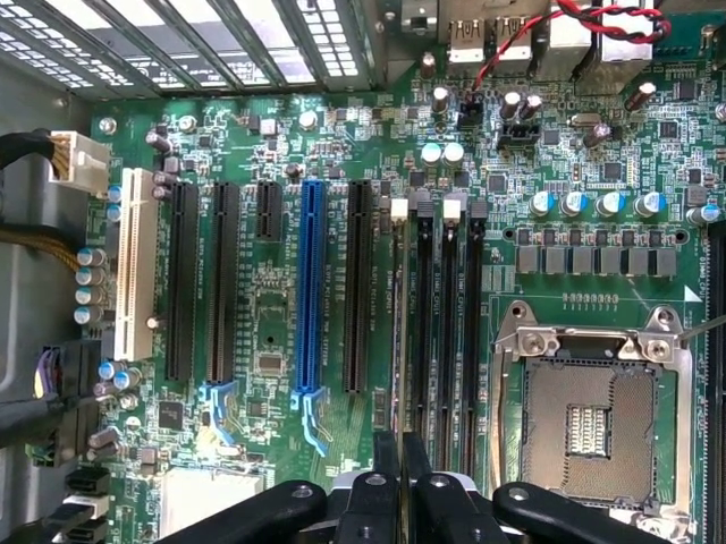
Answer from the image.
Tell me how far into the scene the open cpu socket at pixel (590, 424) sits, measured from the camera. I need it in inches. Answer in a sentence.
From where the picture was taken, the open cpu socket at pixel (590, 424) is about 7 in away.
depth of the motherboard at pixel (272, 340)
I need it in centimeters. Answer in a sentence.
Measured from the camera, the motherboard at pixel (272, 340) is 20 cm away.
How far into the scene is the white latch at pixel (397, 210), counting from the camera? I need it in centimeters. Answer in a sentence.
The z-distance from the camera to the white latch at pixel (397, 210) is 18 cm.
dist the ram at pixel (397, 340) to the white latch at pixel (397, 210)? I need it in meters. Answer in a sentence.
The ram at pixel (397, 340) and the white latch at pixel (397, 210) sit about 0.06 m from each other.
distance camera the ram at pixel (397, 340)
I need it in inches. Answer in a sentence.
The range from the camera to the ram at pixel (397, 340) is 8 in.
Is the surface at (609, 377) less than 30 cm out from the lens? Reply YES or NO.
YES.
